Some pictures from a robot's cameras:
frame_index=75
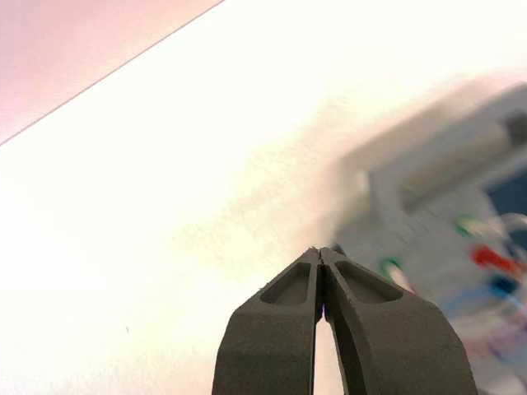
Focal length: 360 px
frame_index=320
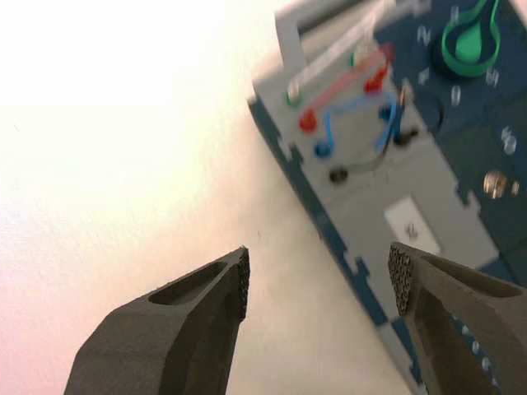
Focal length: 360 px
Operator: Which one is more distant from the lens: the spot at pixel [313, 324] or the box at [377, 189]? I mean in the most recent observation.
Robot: The spot at pixel [313, 324]
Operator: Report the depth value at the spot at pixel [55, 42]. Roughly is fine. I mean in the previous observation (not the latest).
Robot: 330 mm
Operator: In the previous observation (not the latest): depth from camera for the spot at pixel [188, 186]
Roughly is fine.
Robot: 337 mm
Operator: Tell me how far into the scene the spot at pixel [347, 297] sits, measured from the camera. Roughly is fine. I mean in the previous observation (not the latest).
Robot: 92 mm
